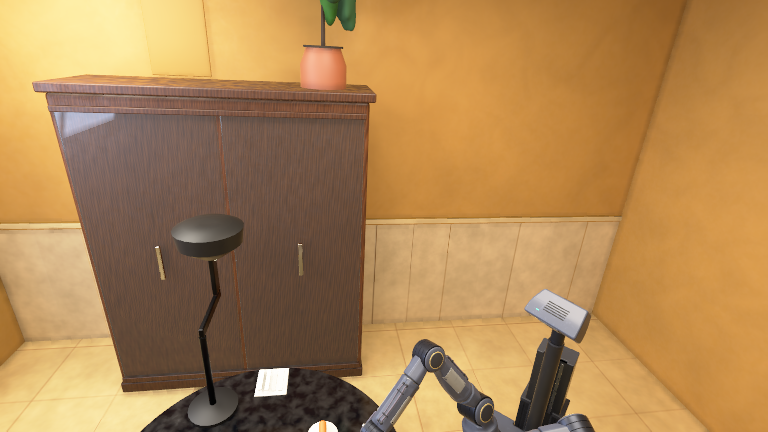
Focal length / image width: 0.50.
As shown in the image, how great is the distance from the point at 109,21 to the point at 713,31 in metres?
3.753

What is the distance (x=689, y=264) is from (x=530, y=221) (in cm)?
108.9

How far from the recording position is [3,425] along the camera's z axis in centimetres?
243.2

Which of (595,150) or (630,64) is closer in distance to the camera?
(630,64)

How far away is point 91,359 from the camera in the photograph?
2953 millimetres

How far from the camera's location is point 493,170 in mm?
3071

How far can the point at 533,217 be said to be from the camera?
3.283m

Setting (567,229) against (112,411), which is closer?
(112,411)

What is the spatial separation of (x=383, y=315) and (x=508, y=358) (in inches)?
42.14

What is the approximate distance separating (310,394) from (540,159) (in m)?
2.363

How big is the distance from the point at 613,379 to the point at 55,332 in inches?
169.00

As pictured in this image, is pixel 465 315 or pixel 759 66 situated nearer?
pixel 759 66

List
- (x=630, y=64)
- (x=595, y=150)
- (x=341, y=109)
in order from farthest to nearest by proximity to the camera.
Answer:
(x=595, y=150) → (x=630, y=64) → (x=341, y=109)

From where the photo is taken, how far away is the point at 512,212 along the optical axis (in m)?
3.243

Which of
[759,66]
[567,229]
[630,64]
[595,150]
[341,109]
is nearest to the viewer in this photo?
[341,109]

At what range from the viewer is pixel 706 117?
2640 millimetres

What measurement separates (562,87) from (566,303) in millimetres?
2147

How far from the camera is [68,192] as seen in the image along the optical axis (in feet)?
8.841

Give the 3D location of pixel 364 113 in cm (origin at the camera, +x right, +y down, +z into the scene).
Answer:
(-10.7, -56.3, 219.3)

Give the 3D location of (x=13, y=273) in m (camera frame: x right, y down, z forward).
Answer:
(-2.652, 0.412, 2.860)

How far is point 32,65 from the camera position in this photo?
2.379 m

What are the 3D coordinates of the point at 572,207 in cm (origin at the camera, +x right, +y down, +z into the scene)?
(155.9, -7.0, 330.4)

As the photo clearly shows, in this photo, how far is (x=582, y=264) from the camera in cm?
355.2
